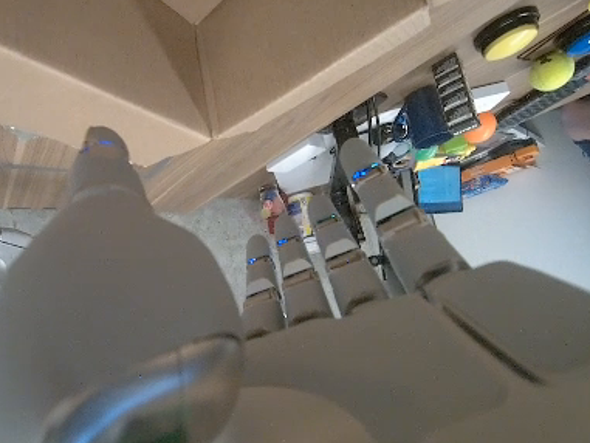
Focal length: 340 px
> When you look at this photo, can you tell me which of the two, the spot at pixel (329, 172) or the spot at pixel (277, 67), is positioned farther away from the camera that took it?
the spot at pixel (329, 172)
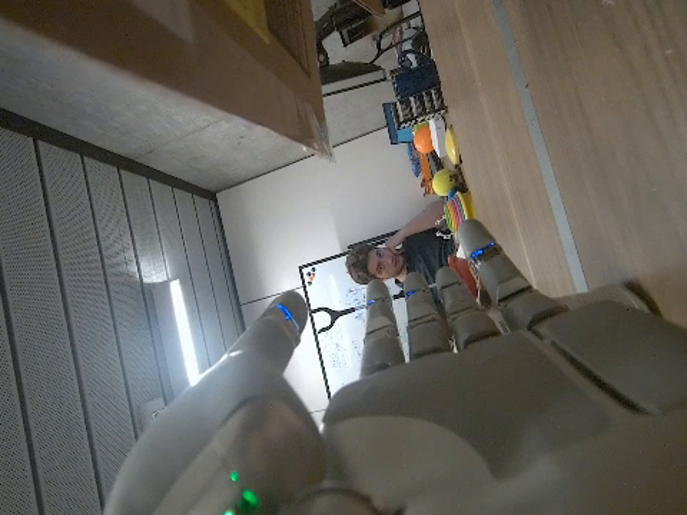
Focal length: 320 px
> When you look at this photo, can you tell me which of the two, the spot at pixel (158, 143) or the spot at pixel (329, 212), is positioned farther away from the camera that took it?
the spot at pixel (329, 212)
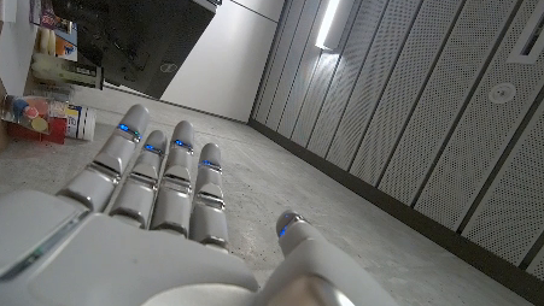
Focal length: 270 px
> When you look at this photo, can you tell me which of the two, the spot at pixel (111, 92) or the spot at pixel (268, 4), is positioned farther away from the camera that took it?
the spot at pixel (268, 4)
